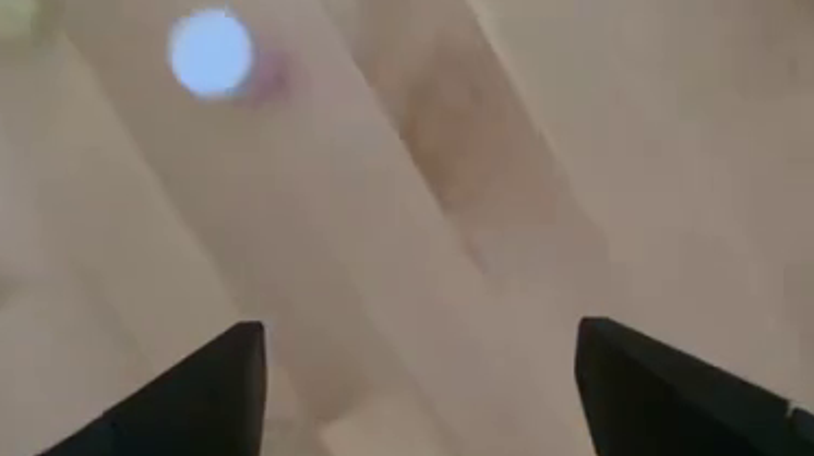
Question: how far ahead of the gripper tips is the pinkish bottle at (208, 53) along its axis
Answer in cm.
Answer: Approx. 12.8 cm

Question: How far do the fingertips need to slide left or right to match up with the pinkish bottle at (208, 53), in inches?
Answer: 2.2 in to the left

